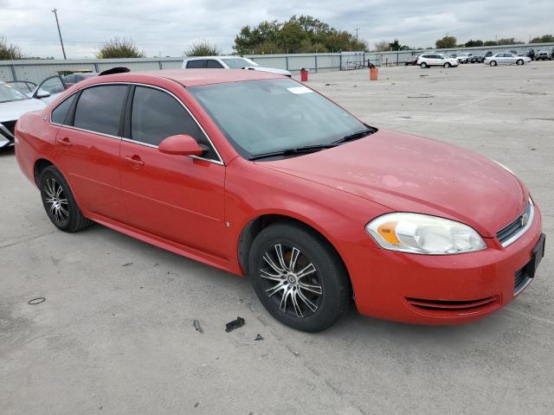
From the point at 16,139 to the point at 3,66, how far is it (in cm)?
2592

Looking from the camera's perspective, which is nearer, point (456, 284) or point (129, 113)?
point (456, 284)

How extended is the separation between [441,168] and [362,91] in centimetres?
2060

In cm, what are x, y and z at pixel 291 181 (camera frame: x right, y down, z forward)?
(9, -15, 277)

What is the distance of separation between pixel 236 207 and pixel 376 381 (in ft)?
4.38

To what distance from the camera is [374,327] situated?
2.97m

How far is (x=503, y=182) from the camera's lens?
3018mm

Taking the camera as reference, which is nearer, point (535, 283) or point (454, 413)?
point (454, 413)

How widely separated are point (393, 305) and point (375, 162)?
987mm

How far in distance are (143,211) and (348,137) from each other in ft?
5.73

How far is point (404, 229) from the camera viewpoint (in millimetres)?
2414

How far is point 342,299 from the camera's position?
2.67 meters

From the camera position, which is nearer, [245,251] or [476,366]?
[476,366]

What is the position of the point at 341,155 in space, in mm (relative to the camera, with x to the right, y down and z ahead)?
(441, -358, 3152)

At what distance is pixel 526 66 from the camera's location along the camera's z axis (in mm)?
42375

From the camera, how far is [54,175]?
15.1ft

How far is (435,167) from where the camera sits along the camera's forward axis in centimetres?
304

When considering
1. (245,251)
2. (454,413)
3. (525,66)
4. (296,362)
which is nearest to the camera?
(454,413)

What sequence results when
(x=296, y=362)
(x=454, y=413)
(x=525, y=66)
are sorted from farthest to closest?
1. (x=525, y=66)
2. (x=296, y=362)
3. (x=454, y=413)

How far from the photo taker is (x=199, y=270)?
3.90 meters

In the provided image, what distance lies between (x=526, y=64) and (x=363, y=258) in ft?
174

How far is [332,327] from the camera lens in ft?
9.76

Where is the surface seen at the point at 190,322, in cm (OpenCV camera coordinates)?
(-58, 78, 312)
